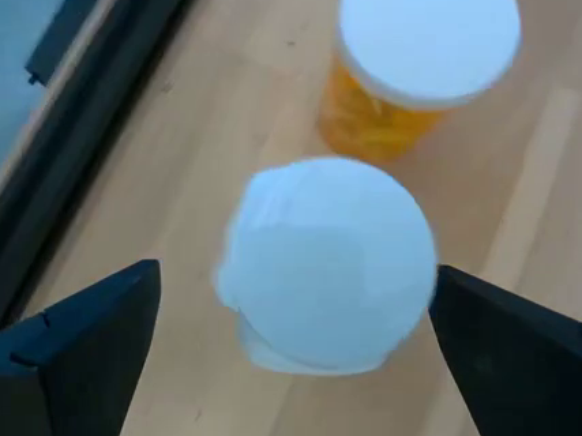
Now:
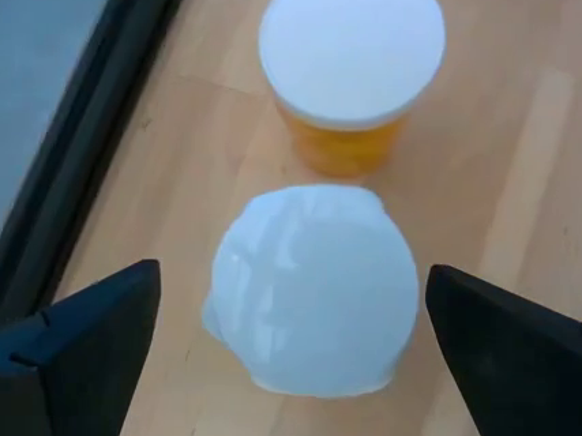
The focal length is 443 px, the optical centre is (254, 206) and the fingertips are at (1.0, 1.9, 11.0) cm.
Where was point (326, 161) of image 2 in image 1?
[354, 146]
